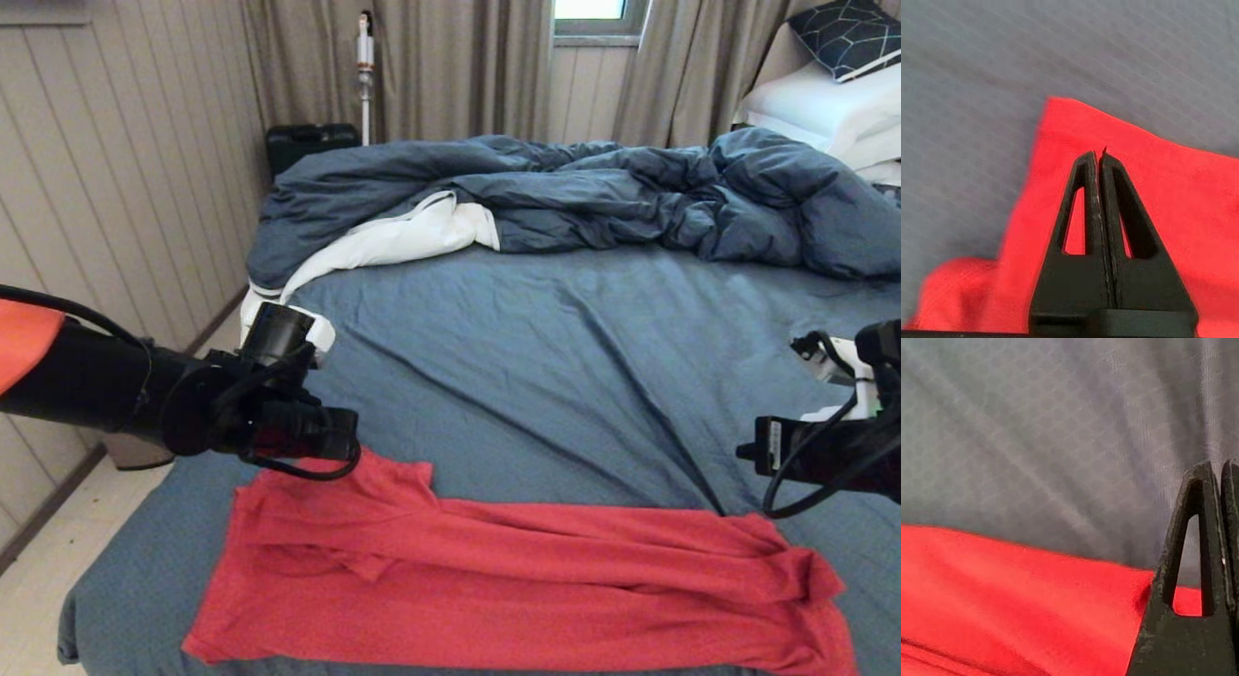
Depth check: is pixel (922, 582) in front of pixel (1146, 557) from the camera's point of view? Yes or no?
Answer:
No
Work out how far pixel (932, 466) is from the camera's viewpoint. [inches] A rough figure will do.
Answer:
Around 10 inches
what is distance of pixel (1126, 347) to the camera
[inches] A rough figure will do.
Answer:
Around 8 inches
